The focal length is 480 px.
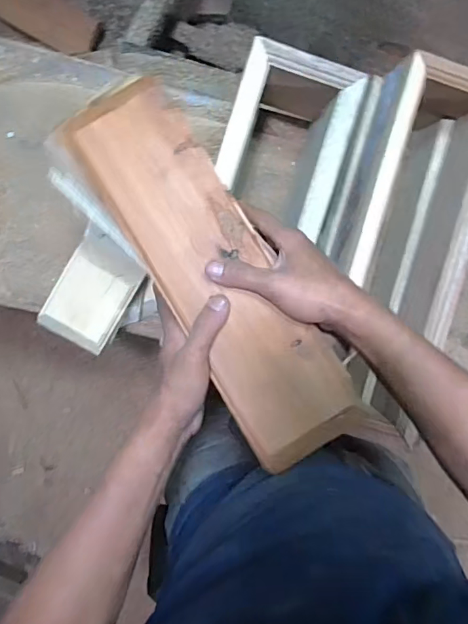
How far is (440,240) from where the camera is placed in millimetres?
662

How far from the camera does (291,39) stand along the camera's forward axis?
1.58m

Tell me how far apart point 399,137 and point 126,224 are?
0.38 m

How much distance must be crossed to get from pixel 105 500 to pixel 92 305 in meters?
0.34

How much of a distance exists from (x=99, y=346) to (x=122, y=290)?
0.09m

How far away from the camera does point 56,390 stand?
1.41m

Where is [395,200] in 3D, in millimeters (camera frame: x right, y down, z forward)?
(268, -188, 791)

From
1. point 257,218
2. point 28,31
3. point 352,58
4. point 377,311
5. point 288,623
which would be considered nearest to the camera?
point 288,623

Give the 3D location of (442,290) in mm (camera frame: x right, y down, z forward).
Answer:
(276, -32, 647)

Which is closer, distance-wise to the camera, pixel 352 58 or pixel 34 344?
pixel 34 344

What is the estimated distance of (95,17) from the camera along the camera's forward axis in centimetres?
107.0

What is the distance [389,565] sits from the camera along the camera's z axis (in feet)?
1.15

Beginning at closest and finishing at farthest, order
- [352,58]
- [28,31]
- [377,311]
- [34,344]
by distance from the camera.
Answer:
[377,311], [28,31], [34,344], [352,58]

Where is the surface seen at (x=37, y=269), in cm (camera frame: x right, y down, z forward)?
(-32.4, -7.3, 77.9)

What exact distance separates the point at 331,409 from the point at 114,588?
0.772 feet

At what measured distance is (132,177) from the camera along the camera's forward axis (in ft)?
1.45

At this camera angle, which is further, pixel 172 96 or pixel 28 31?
pixel 28 31

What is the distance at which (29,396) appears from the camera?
141.0 centimetres

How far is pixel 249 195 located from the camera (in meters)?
0.79

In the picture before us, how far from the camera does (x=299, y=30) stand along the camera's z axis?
1572 millimetres

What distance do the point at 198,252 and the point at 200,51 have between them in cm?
86.5

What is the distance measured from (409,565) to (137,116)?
0.42 meters

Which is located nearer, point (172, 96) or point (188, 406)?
point (188, 406)
